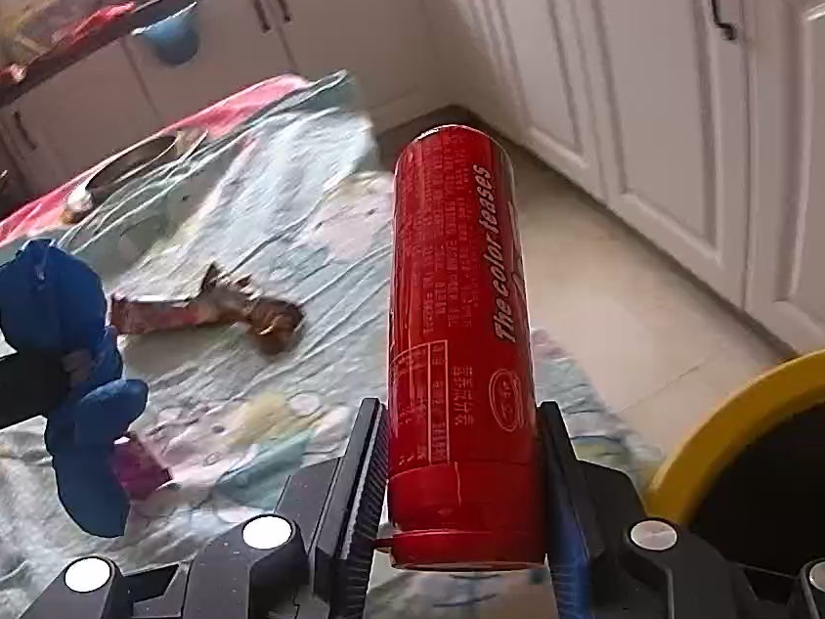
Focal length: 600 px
Which half of the photo would a careless crop have to discard to lose the blue glove, left or right?
=> left
If this photo were rotated 360 degrees, which side would the blue glove be on, left or right?
=> left
